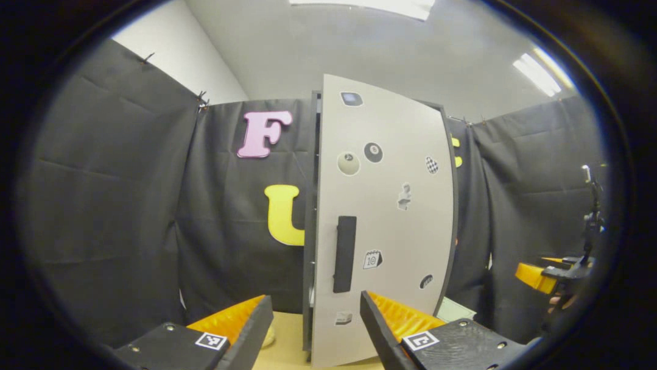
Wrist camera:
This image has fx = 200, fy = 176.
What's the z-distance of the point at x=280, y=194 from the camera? 87.7 cm
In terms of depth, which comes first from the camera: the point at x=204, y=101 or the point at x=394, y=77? the point at x=204, y=101
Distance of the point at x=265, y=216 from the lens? 85.3 cm
